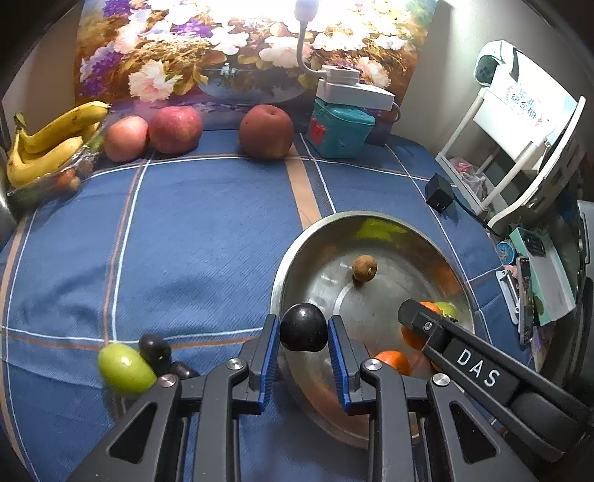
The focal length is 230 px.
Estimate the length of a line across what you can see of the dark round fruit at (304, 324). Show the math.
Physical size: about 2.8 cm
Edges: (303, 351), (305, 302)
Size in pixels = sqrt((305 - 303)^2 + (351 - 302)^2) = 49 px
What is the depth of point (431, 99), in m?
0.394
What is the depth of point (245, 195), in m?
0.246
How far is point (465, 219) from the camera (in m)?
0.373
